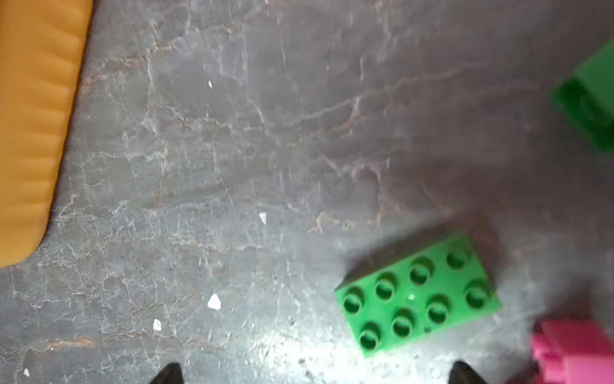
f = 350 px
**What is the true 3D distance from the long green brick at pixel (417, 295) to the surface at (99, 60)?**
It's about 24.2 cm.

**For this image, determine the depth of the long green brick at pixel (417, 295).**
It's 14.8 cm away.

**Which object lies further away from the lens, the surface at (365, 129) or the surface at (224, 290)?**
It's the surface at (224, 290).

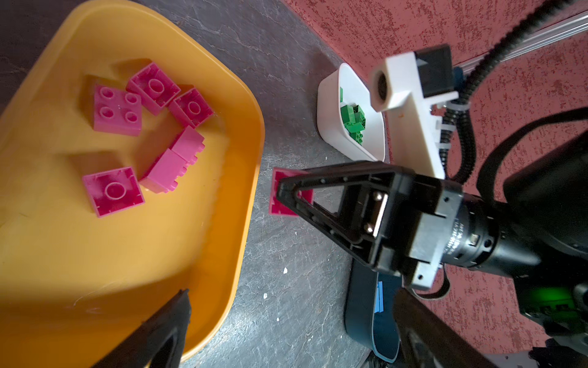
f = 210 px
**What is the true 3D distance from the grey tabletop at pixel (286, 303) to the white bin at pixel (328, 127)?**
It's about 30.9 cm.

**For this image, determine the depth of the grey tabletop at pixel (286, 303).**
It's 32.4 cm away.

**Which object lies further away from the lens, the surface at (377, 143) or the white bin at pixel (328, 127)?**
It's the surface at (377, 143).

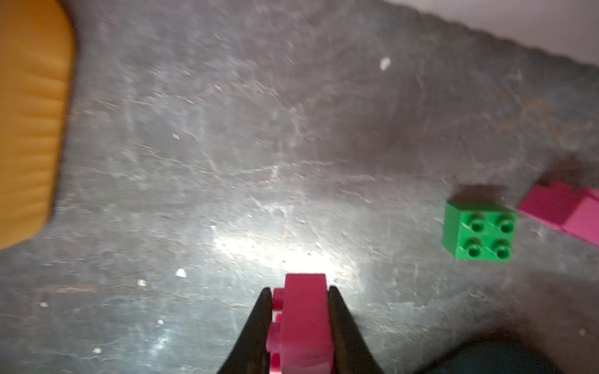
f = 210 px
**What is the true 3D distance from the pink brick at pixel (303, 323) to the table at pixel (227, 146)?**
It's about 13.9 cm.

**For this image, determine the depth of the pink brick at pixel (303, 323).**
It's 6.9 cm away.

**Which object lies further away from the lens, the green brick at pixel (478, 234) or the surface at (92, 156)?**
It's the surface at (92, 156).

